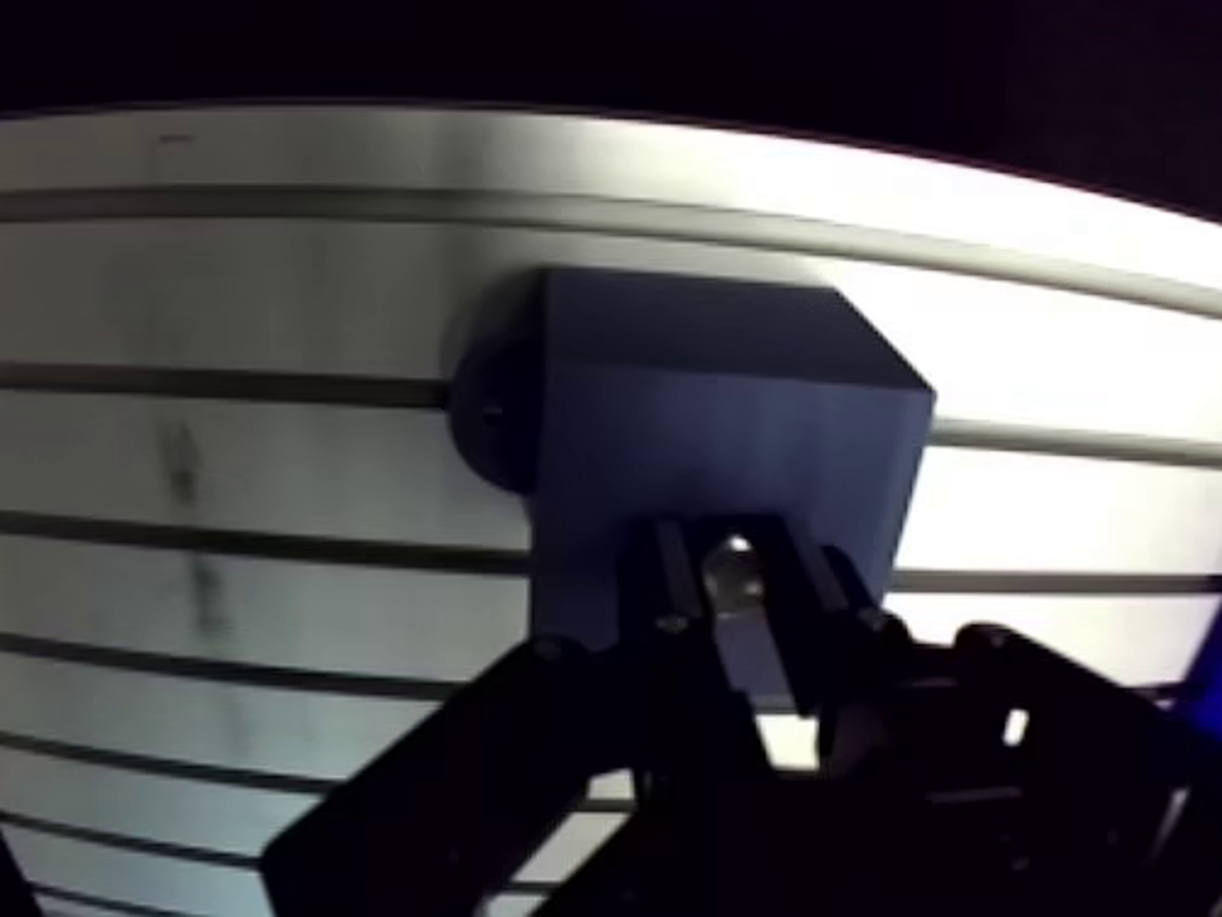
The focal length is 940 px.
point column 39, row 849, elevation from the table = 0 millimetres
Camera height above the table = 225 millimetres
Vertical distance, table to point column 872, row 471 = 69 millimetres
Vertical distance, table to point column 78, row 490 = 0 millimetres
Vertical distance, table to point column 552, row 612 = 71 millimetres
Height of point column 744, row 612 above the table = 81 millimetres
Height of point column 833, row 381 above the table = 66 millimetres
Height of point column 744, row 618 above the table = 80 millimetres
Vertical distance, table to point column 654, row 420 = 69 millimetres
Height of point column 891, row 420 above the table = 68 millimetres
